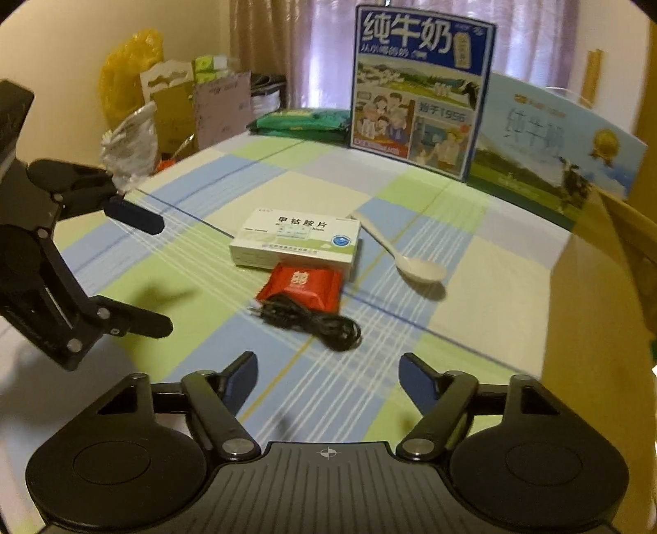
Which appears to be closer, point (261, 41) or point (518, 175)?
point (518, 175)

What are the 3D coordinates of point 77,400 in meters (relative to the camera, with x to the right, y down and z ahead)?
(-0.200, 0.097, 0.172)

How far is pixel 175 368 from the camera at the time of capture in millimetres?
207

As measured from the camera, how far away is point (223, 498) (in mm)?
38

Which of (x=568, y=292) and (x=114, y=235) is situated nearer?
(x=568, y=292)

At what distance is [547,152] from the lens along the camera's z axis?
0.329 meters

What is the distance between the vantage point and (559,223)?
377 mm

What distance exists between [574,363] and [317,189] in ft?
1.172

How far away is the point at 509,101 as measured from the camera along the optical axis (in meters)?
0.323

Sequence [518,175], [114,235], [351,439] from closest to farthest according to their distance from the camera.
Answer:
[351,439] → [114,235] → [518,175]

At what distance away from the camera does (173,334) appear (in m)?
0.230

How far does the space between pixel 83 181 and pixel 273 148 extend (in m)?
0.391

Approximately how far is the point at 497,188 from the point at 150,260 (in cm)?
49.0

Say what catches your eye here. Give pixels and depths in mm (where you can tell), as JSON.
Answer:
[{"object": "white plastic spoon", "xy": [405, 261], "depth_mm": 291}, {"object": "white medicine box", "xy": [296, 242], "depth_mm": 280}, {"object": "coiled black cable", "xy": [316, 323]}, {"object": "red packet", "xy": [304, 288], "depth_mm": 251}]

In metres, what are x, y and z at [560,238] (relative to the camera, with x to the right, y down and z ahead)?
(0.344, -0.061, 0.353)

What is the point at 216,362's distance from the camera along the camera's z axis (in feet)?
0.703

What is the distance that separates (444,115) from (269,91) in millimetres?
1100

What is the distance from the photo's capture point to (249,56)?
1.323 meters
